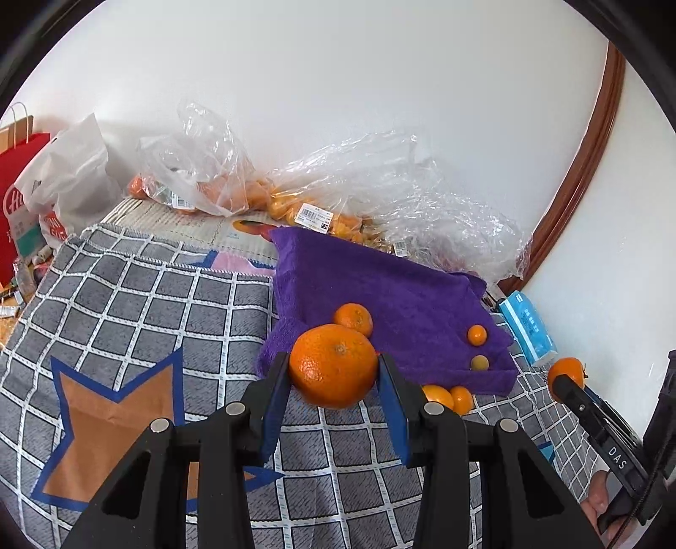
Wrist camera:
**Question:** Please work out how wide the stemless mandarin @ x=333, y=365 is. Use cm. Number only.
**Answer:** 4

